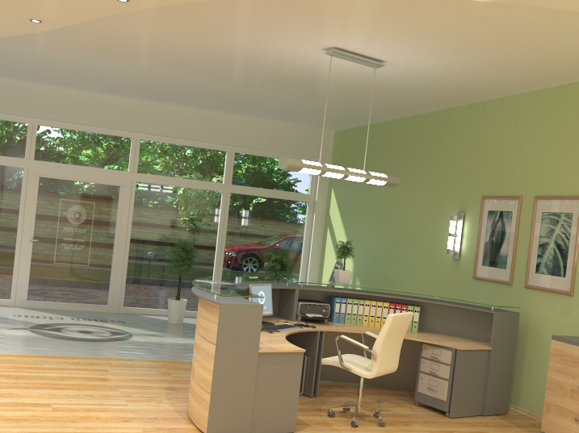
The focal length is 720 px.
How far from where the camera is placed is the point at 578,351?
645 cm

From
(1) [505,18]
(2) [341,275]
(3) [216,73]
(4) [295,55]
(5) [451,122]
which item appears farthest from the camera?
(5) [451,122]

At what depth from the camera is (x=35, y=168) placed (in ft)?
36.5

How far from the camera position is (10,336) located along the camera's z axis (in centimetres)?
862

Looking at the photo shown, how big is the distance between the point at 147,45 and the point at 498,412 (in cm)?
537

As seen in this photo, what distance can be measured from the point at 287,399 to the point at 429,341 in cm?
204

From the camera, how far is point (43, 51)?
850 centimetres

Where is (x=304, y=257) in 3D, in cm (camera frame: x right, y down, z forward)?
(26, 74, 1287)

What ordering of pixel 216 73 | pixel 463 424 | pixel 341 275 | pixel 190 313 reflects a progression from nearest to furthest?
pixel 463 424
pixel 341 275
pixel 216 73
pixel 190 313

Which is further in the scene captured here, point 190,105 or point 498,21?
point 190,105

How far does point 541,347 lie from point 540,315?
334 mm

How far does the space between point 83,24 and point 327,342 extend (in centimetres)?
430

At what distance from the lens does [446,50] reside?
679cm

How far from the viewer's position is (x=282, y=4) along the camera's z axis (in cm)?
586

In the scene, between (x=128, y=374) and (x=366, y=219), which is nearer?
(x=128, y=374)

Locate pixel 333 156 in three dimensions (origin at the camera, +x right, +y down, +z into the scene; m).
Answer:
(0.78, -1.06, 12.81)

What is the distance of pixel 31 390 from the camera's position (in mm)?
6271

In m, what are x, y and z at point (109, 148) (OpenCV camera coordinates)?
(-2.94, -1.11, 11.57)

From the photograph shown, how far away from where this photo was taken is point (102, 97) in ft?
37.3

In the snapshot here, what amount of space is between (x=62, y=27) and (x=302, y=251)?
6.66 meters

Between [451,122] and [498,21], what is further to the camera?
[451,122]

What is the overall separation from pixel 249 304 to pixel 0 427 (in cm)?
207

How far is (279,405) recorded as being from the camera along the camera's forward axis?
5.83m
